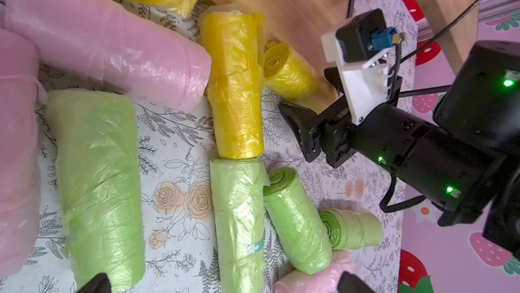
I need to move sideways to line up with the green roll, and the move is 8.9 centimetres to the left.
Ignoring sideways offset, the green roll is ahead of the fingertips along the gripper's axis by 7.5 centimetres.
